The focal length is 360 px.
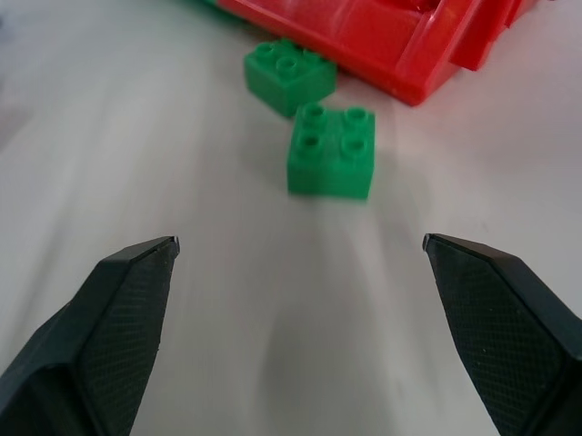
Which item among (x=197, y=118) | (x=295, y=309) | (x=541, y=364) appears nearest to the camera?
(x=541, y=364)

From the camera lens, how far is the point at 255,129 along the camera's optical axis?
0.552 ft

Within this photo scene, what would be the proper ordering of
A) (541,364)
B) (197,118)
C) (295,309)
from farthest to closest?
1. (197,118)
2. (295,309)
3. (541,364)

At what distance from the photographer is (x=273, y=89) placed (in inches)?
6.63

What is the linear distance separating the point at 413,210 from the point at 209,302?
0.267ft

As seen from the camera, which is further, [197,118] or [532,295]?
[197,118]

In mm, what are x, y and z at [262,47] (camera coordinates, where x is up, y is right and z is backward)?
(83, -11, -175)

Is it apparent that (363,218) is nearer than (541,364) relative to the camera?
No

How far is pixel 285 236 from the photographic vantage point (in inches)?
5.26

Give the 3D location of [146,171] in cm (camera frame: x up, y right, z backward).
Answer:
(2.0, -6.1, -15.8)

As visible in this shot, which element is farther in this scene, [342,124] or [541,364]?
[342,124]

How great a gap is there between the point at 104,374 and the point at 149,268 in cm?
2.6

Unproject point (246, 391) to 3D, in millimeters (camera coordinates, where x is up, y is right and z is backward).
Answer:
(-51, -11, -103)

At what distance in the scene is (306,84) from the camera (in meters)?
0.166

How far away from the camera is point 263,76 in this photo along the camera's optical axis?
0.559ft

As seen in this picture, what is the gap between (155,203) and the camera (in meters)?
0.147

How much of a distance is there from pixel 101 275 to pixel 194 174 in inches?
3.53

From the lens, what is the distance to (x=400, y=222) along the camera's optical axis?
133 mm

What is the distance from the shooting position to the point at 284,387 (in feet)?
0.340

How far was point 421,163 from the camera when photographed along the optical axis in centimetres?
14.8

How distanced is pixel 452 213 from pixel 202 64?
0.153m

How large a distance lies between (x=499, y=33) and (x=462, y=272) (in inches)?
4.45
